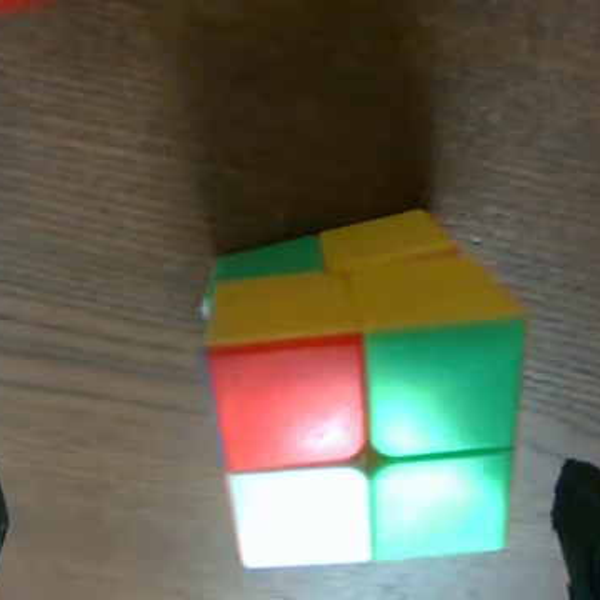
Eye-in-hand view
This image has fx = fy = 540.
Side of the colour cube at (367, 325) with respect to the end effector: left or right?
The answer is right.
